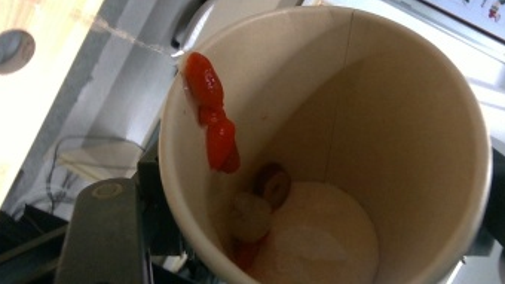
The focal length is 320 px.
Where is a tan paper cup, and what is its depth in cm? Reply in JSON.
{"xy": [352, 107], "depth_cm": 12.1}
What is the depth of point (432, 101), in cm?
8.7
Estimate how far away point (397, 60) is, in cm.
9.4
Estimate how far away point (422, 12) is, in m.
1.349
